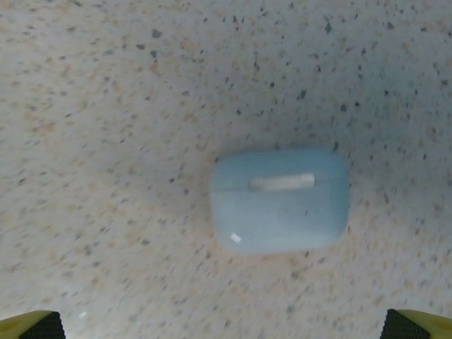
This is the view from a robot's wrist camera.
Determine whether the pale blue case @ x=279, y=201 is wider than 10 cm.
No.
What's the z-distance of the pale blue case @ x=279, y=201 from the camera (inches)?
6 in.
